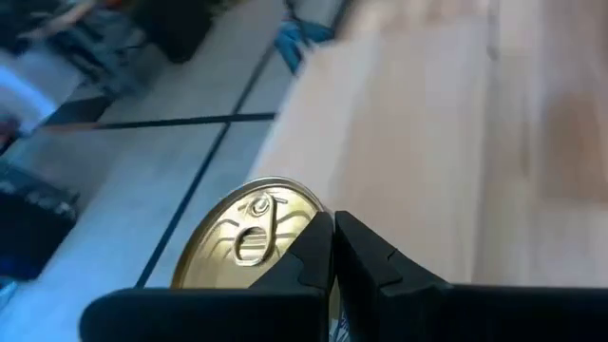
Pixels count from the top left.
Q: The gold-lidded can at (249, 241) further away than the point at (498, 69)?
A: No.
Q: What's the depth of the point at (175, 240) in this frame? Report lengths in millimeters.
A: I'd estimate 1668 millimeters.
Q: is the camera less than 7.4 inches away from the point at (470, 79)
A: No.
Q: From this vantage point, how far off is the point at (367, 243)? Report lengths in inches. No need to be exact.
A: Its depth is about 3 inches.
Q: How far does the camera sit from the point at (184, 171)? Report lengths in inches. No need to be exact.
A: The point at (184, 171) sits about 79 inches away.
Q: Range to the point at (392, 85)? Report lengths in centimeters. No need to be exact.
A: Looks like 29 centimeters.
